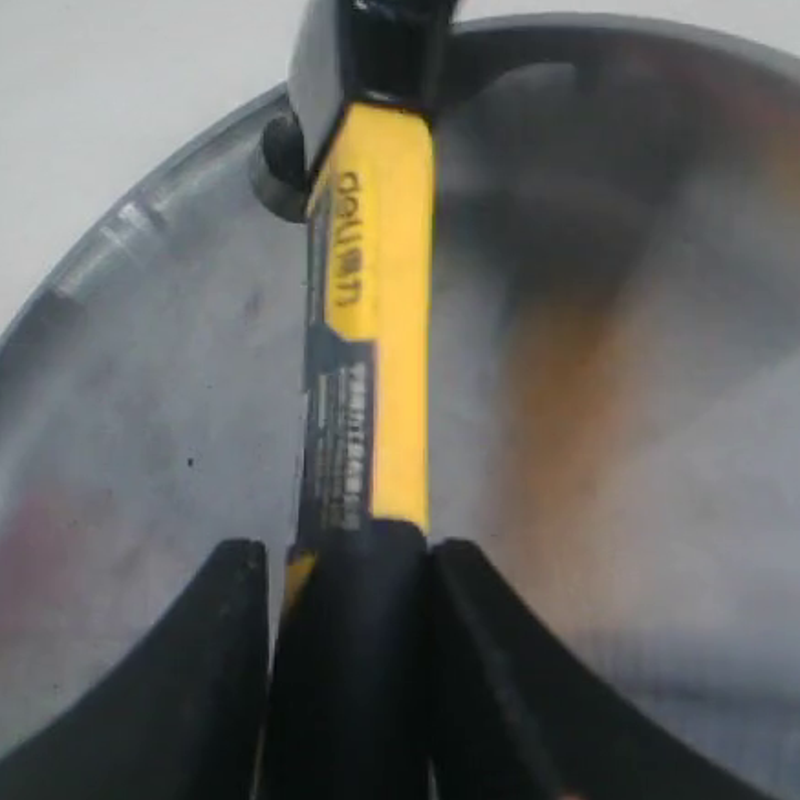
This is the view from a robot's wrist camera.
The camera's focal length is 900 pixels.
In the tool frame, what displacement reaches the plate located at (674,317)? Go 5.6 cm to the right, 2.5 cm up and 4.5 cm forward.
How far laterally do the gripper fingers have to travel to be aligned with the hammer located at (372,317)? 0.2 cm to the right, roughly.
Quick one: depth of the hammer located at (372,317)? Depth: 10.8 cm.
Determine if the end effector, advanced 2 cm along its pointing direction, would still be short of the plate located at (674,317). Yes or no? Yes
